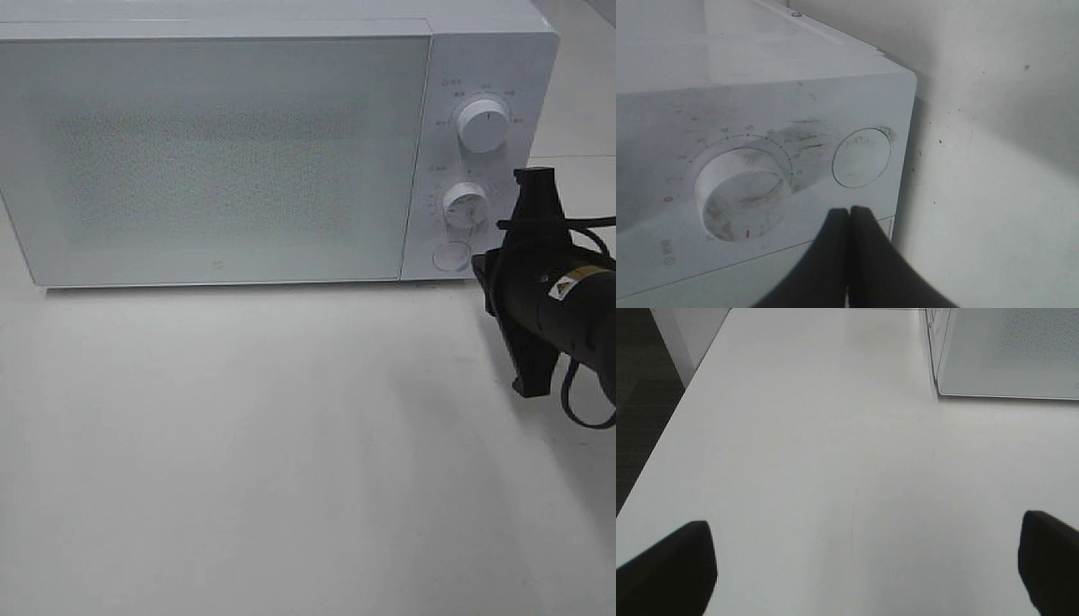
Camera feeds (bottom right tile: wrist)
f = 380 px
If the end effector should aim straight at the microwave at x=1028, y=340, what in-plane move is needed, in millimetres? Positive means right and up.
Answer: [+198, +21]
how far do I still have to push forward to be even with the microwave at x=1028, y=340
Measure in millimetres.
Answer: 358
